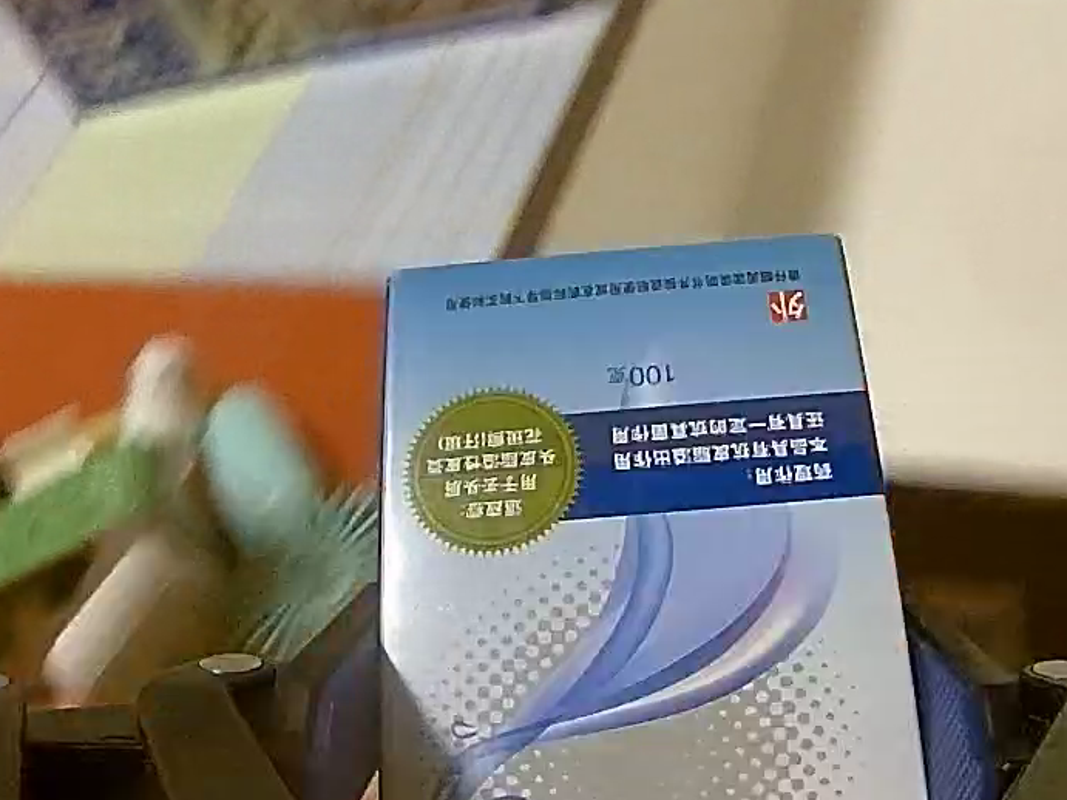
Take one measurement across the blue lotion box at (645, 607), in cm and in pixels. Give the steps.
True span ≈ 5.6 cm
Edge pixels: (382, 617), (899, 599)
Apparent span = √((899 - 382)² + (617 - 599)²) = 517 px
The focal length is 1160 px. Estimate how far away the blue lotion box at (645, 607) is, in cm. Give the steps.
Distance = focal length · true span / apparent span = 1160 · 5.6 / 517 = 12.6 cm
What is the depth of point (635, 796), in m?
0.111
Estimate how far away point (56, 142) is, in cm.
56.2
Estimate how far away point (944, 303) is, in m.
0.357
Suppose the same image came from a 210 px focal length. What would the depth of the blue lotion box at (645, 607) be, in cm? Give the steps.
Distance = focal length · true span / apparent span = 210 · 5.6 / 517 = 2.3 cm
